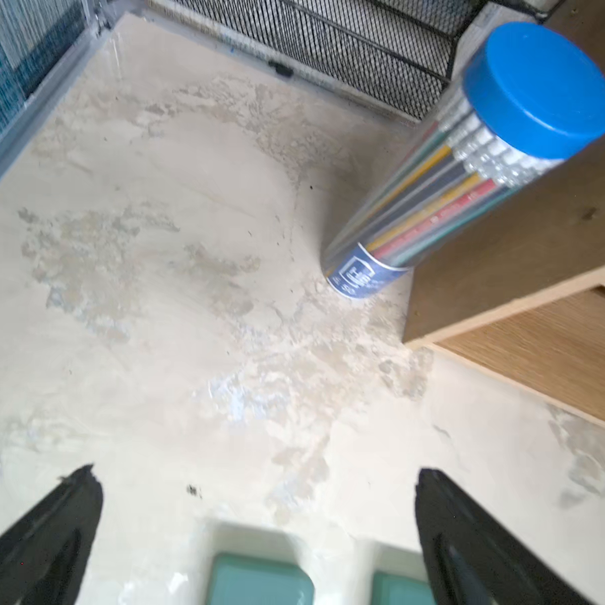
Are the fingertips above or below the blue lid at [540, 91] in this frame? below
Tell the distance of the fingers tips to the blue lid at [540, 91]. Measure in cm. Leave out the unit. 19.2
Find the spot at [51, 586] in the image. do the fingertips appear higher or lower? higher
